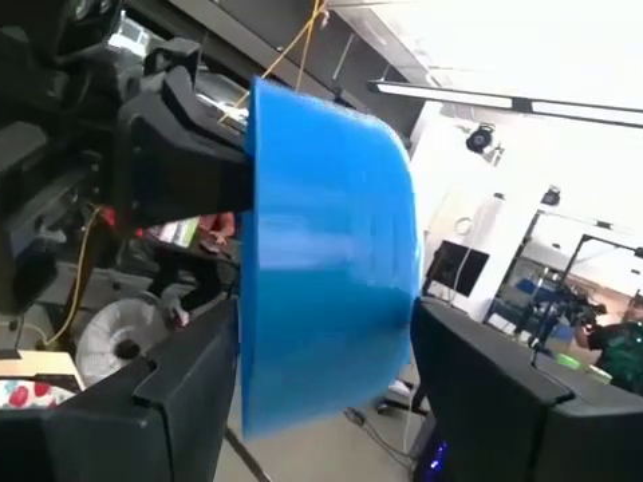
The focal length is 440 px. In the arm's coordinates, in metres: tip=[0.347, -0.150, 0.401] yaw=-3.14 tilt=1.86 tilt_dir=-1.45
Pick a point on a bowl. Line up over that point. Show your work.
Bowl: pixel (320, 255)
Spot straight below the gripper: (331, 316)
Gap right in the image: about -0.009 m
Gap up in the image: about -0.009 m, after correcting for the viewing angle (in raw pixels, the point is above the landing spot)
Image right, in the arm's axes = (cos(yaw), sin(yaw)) = (cos(-3.14), sin(-3.14)) = (-1.000, -0.002)
Image up, in the arm's axes = (-sin(yaw), cos(yaw)) = (0.002, -1.000)
Move = gap right * image right + gap up * image up = -0.009 * (-1.000, -0.002) + (-0.009) * (0.002, -1.000) = (0.009, 0.009) m
Target = tip + move = (0.347, -0.150) + (0.009, 0.009) = (0.356, -0.141) m
Distance to move = sqrt(0.009^2 + 0.009^2) = 0.013 m
Lined up already (within 0.02 m)? 0.013 < 0.02, so yes
